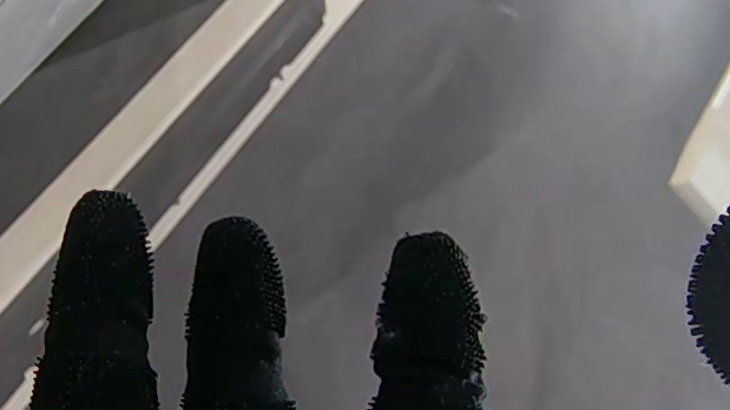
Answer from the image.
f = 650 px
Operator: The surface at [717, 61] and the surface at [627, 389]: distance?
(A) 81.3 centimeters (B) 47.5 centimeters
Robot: (B) 47.5 centimeters
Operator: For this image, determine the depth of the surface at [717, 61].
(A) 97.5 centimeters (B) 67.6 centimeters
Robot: (A) 97.5 centimeters
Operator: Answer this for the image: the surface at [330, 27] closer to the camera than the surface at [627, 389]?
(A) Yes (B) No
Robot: (A) Yes
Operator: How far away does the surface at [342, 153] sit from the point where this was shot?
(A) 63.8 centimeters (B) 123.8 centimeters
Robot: (A) 63.8 centimeters
